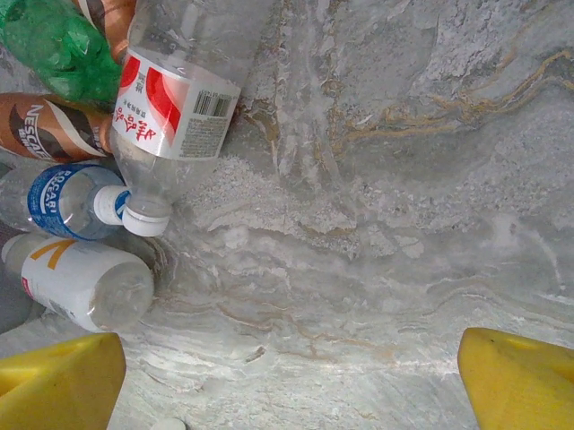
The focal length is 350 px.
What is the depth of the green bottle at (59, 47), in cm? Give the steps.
True size ≈ 5.5 cm
Endpoints: (35, 72), (86, 21)
Size in pixels = √((86 - 35)² + (72 - 21)²) = 72 px
Distance from the camera = focal length · true size / size in pixels = 350 · 5.5 / 72 = 26.7 cm
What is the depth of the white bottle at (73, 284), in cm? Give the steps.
True size ≈ 6.0 cm
Endpoints: (63, 316), (87, 242)
Size in pixels = √((87 - 63)² + (316 - 242)²) = 78 px
Distance from the camera = focal length · true size / size in pixels = 350 · 6.0 / 78 = 26.9 cm
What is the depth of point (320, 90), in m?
0.209
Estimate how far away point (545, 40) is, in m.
0.153
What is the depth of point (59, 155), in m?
0.284
